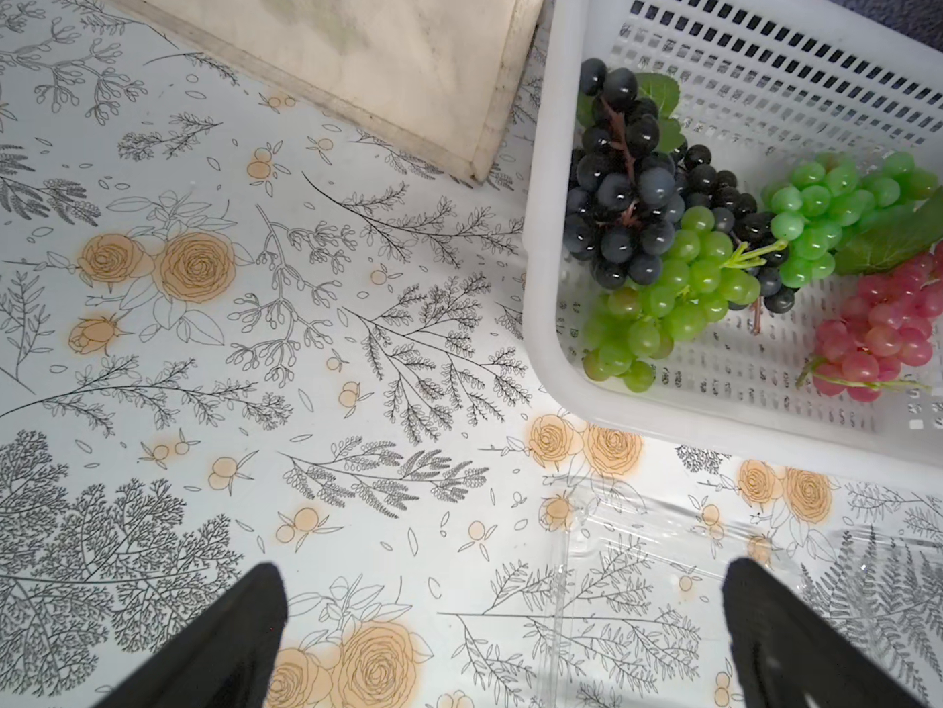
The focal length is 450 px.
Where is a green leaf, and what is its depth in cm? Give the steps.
Pixel: (905, 232)
Opposite edges: (881, 216), (906, 259)
Span in the image = √((906 - 881)² + (259 - 216)²) = 50 px
Real span ≈ 3.6 cm
Depth = focal length × real span / span in the image = 450 × 3.6 / 50 = 32.4 cm
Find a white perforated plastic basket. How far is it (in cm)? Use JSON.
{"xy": [797, 80], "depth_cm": 30.5}
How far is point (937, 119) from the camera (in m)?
0.318
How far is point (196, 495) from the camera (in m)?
0.223
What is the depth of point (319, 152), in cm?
28.4
